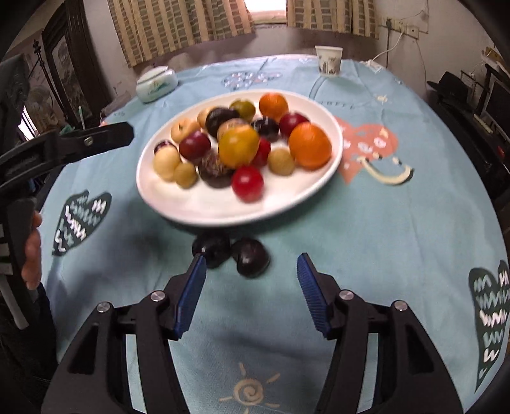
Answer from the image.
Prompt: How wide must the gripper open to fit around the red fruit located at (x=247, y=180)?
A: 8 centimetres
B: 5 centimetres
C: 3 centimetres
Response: C

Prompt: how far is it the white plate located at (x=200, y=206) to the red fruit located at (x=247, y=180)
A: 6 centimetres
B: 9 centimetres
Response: A

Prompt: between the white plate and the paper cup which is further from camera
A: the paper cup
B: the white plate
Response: A

